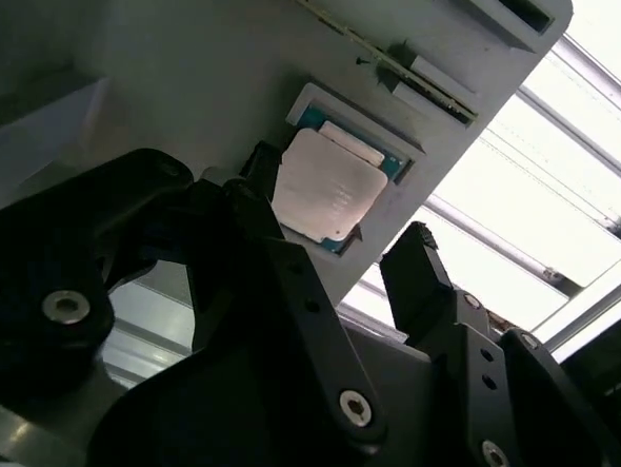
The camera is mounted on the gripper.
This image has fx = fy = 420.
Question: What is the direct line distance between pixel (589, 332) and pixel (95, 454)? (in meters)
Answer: 0.269 meters

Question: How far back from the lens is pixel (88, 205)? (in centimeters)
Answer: 8.3 centimeters

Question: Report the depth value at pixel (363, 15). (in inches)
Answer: 5.9 inches

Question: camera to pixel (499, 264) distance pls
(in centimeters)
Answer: 21.9 centimeters

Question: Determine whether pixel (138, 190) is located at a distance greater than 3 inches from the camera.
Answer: Yes

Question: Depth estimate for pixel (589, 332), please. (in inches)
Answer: 9.5 inches

